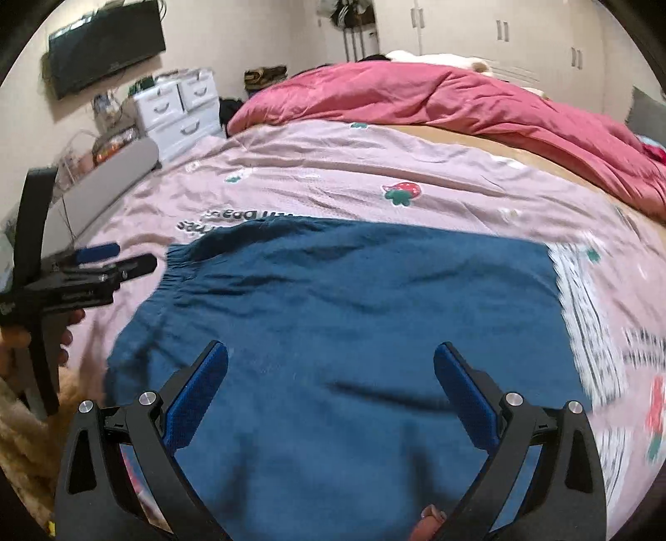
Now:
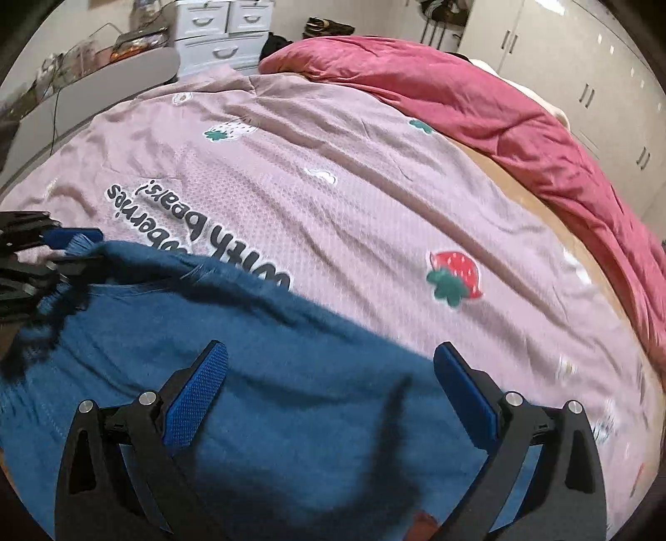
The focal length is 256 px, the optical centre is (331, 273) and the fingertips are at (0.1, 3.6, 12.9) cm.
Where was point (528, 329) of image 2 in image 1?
[466, 201]
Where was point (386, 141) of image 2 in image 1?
[340, 144]
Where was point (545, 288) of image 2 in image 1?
[476, 179]
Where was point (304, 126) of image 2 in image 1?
[287, 155]
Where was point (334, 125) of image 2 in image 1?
[305, 147]
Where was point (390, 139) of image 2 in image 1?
[342, 142]
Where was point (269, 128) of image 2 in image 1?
[265, 164]
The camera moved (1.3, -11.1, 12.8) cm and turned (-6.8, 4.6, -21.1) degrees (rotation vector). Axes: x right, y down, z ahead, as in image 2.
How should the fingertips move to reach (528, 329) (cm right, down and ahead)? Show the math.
Same point in image 1: (466, 201)
Lens distortion: too large to triangulate
Estimated depth ≈ 16.8 cm
Right of the camera ≈ 17.0 cm
Down from the camera ≈ 4.8 cm
From the fingertips = (right, down, depth) − fingertips = (17.0, 4.8, 16.8) − (0.1, 3.6, 12.9) = (16.9, 1.2, 3.9) cm
Is that point where the fingertips would close? no
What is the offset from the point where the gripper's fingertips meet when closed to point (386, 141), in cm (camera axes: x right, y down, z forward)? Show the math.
Same point in image 1: (340, 144)
Lens distortion: too large to triangulate
Estimated depth ≈ 27.1 cm
Right of the camera ≈ 6.5 cm
Down from the camera ≈ -15.8 cm
From the fingertips = (right, down, depth) − fingertips = (6.5, -15.8, 27.1) − (0.1, 3.6, 12.9) = (6.4, -19.4, 14.2) cm
Is that point where the fingertips would close? no
